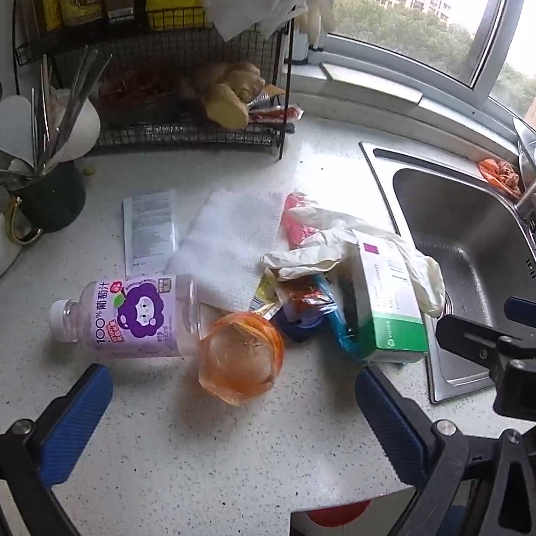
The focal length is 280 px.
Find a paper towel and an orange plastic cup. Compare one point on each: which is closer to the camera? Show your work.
Paper towel: at (231, 244), depth ≈ 28.6 cm
Orange plastic cup: at (240, 363), depth ≈ 18.5 cm
Depths: 18.5 < 28.6
Answer: orange plastic cup
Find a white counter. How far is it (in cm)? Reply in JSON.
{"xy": [179, 458], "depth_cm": 20.1}
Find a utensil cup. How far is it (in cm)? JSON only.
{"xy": [54, 192], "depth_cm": 26.0}
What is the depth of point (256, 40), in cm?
30.9
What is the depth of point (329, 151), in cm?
38.7
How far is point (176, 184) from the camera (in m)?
0.339
